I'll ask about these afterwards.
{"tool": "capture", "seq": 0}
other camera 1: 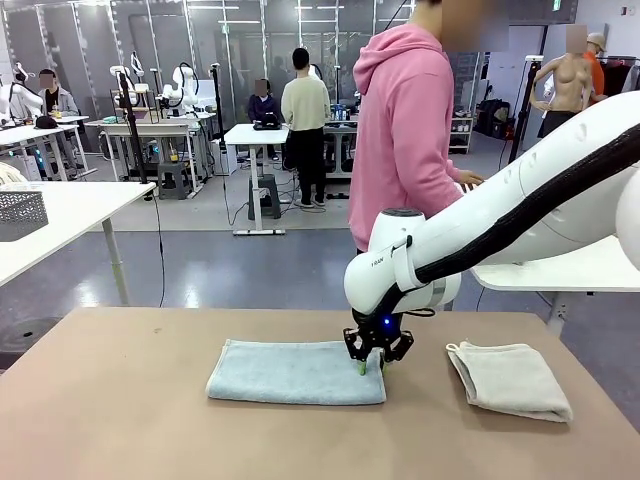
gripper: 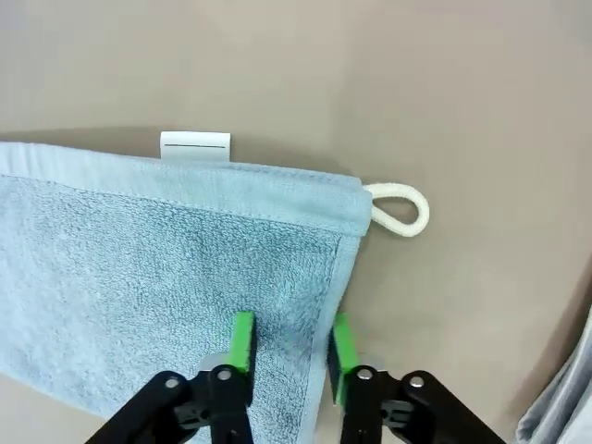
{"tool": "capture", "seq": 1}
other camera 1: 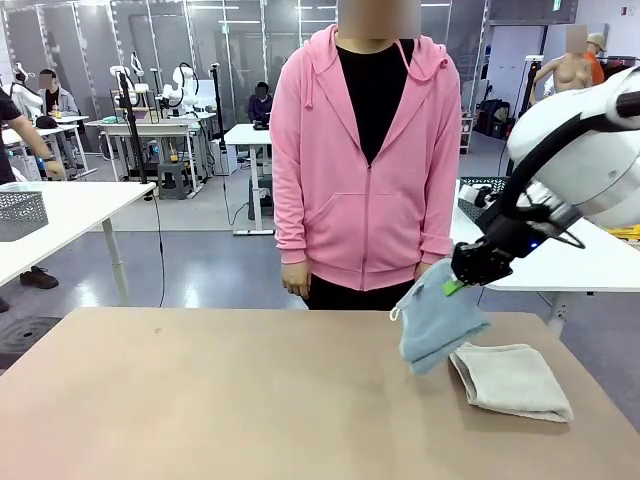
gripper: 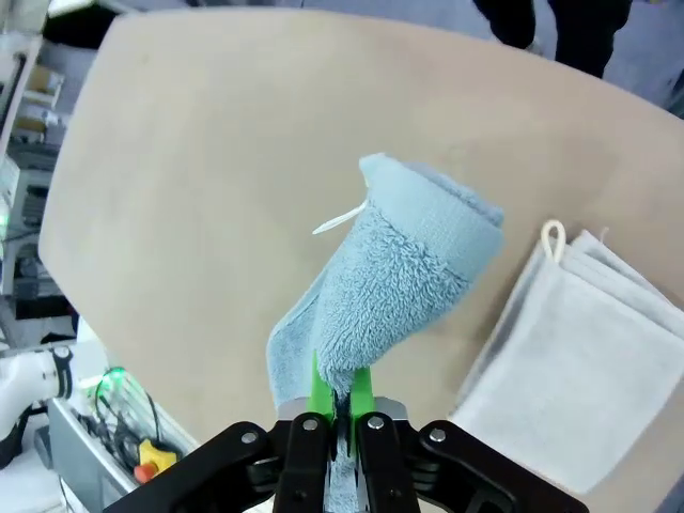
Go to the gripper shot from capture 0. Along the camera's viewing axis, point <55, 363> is 176 millimetres out.
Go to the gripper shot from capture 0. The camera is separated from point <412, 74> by 115 millimetres.
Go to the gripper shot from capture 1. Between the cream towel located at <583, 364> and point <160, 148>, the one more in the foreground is the cream towel located at <583, 364>.
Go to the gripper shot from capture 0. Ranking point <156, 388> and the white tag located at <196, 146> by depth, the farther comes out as the white tag located at <196, 146>.
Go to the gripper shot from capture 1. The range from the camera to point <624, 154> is 274 millimetres.
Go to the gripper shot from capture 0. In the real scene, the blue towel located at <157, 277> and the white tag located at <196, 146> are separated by 64 millimetres, point to point.
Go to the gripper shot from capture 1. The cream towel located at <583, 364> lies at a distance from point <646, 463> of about 149 millimetres.
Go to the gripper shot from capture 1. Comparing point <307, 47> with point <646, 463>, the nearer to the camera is point <646, 463>.
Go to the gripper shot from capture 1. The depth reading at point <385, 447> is 97 millimetres.
